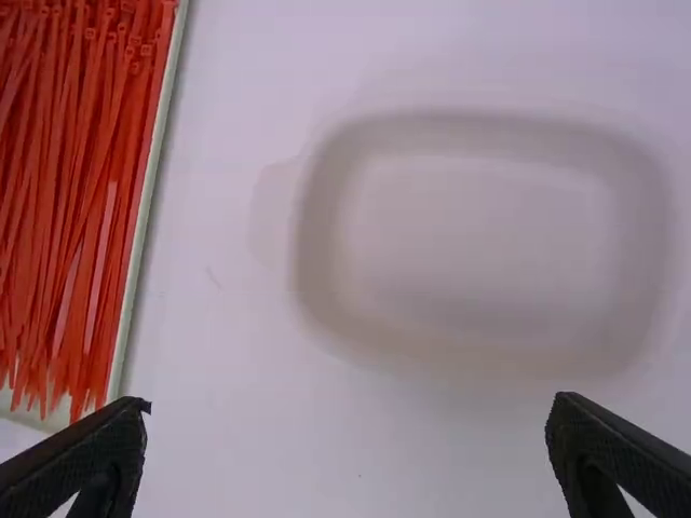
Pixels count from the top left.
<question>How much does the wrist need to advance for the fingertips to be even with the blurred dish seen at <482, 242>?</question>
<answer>15.6 centimetres</answer>
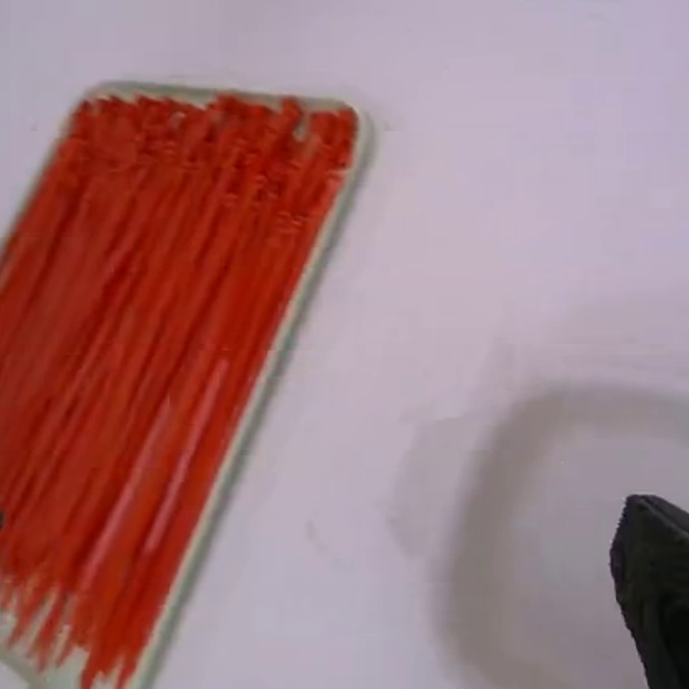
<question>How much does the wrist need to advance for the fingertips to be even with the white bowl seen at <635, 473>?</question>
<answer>14.4 centimetres</answer>
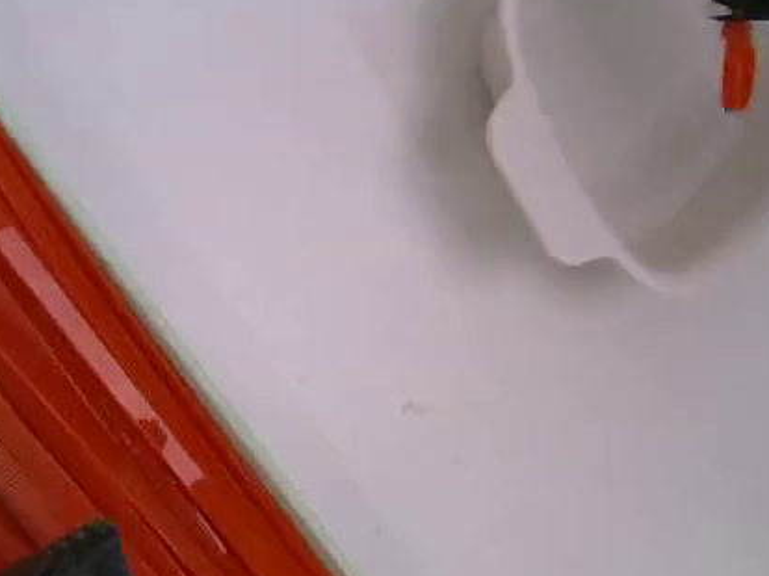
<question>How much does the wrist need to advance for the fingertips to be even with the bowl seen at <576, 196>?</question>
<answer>15.7 centimetres</answer>
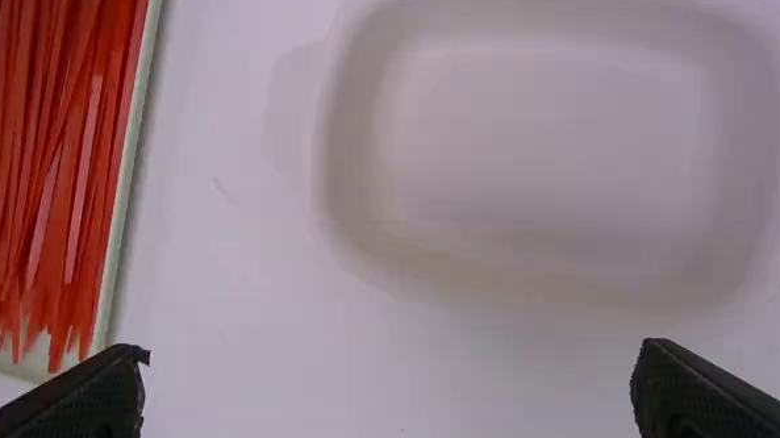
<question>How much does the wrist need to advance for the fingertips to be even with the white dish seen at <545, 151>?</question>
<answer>15.7 centimetres</answer>
